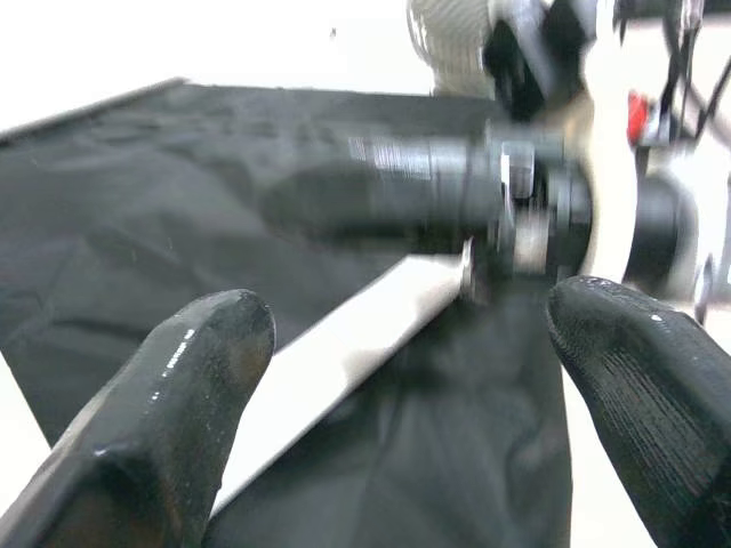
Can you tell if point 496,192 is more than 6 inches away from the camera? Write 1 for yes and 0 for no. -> 0
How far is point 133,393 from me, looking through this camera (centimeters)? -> 6.1 centimeters
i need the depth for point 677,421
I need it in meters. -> 0.061 meters
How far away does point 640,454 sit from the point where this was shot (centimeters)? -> 7.0 centimeters
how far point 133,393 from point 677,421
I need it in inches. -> 2.8 inches
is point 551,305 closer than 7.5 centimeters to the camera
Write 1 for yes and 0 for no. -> 0
